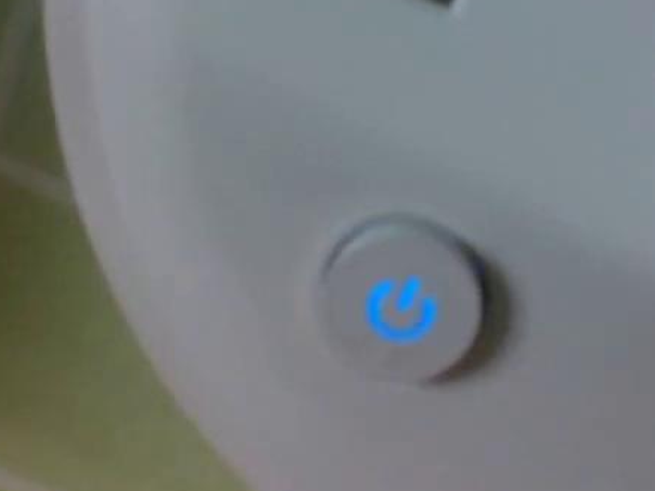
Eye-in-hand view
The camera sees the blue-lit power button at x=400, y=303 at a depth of 124 millimetres.
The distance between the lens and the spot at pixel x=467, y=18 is 117 millimetres.
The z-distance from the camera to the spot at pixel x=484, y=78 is 118 millimetres.
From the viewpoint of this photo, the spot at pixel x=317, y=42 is 120 millimetres away.
